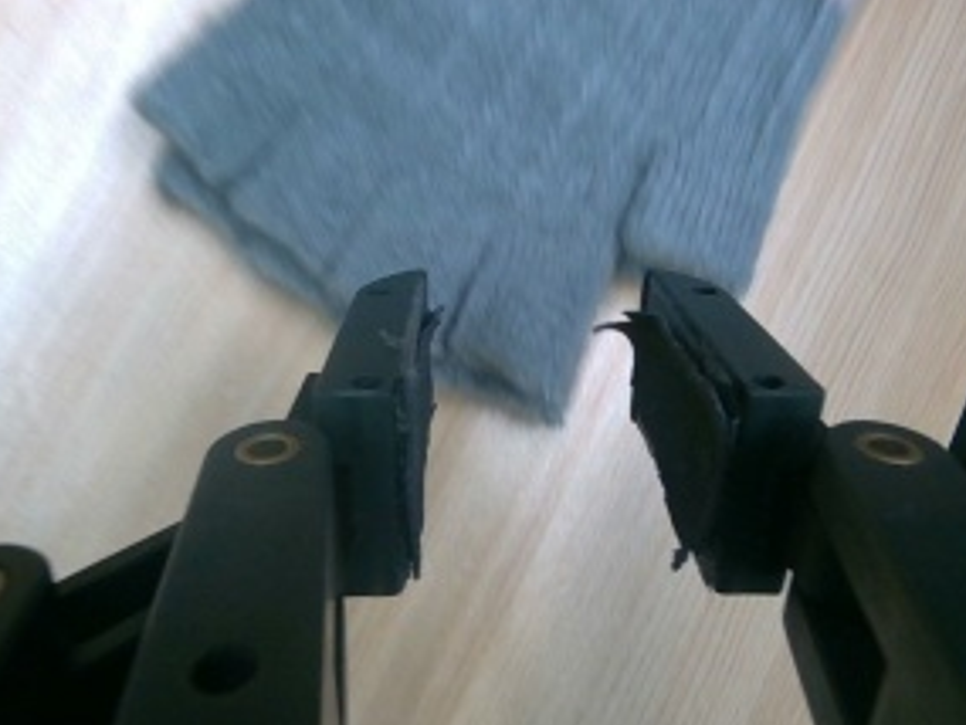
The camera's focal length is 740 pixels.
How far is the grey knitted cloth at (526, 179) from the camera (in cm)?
16.0
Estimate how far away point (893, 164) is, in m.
0.176
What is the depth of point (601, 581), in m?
0.153
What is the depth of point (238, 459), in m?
0.073
